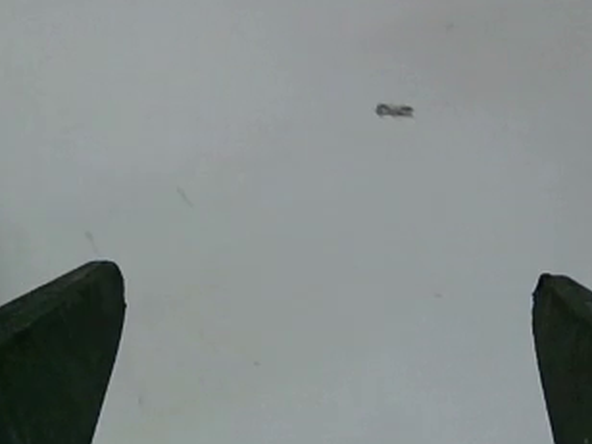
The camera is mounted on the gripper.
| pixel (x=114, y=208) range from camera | 47.8 cm |
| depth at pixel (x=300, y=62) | 56.9 cm |
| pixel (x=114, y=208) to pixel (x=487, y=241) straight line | 24.9 cm |
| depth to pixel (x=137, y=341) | 43.8 cm |
